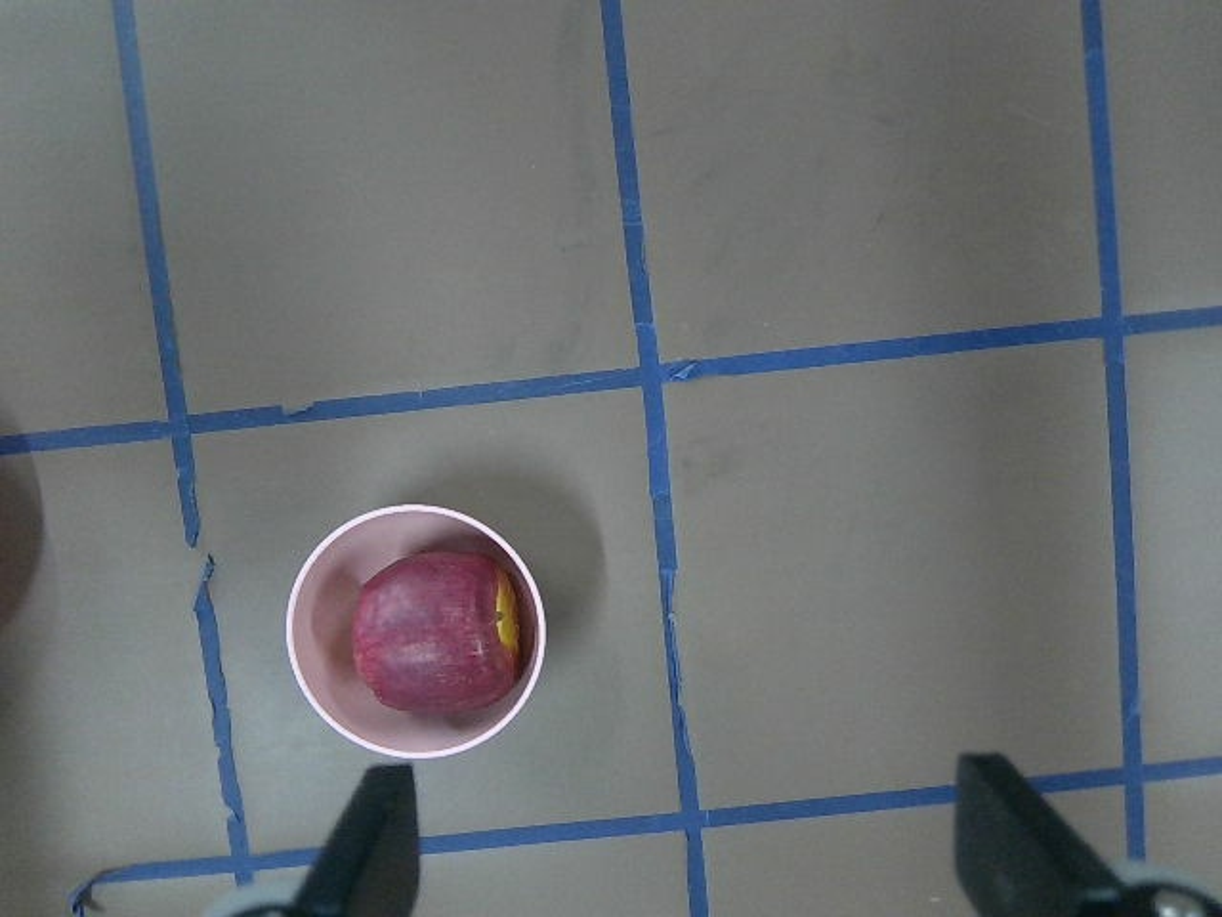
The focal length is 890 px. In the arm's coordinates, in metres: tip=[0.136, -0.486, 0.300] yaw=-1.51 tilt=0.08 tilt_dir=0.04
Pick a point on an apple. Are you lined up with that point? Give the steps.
Apple: at (434, 625)
Going straight down, the gripper lands at: (643, 559)
Offset right in the image ≈ -0.095 m
Offset up in the image ≈ -0.018 m
Image right, in the arm's axes = (cos(yaw), sin(yaw)) = (cos(-1.51), sin(-1.51)) = (0.061, -0.998)
Image up, in the arm's axes = (-sin(yaw), cos(yaw)) = (0.998, 0.061)
Move = offset right · image right + offset up · image up = -0.095 · (0.061, -0.998) + (-0.018) · (0.998, 0.061) = (-0.024, 0.094) m
Target = tip + move = (0.136, -0.486) + (-0.024, 0.094) = (0.112, -0.392) m
Length of the move = √((-0.024)² + 0.094²) = 0.097 m
Lined up (within 0.02 m)? 0.097 ≥ 0.02, so no
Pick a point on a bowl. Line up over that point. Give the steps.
Bowl: at (392, 533)
Going straight down, the gripper lands at: (643, 559)
Offset right in the image ≈ -0.125 m
Offset up in the image ≈ 0.019 m
Image right, in the arm's axes = (cos(yaw), sin(yaw)) = (cos(-1.51), sin(-1.51)) = (0.061, -0.998)
Image up, in the arm's axes = (-sin(yaw), cos(yaw)) = (0.998, 0.061)
Move = offset right · image right + offset up · image up = -0.125 · (0.061, -0.998) + 0.019 · (0.998, 0.061) = (0.011, 0.126) m
Target = tip + move = (0.136, -0.486) + (0.011, 0.126) = (0.147, -0.360) m
Length of the move = √(0.011² + 0.126²) = 0.126 m
Lined up already (within 0.02 m)? 0.126 ≥ 0.02, so no
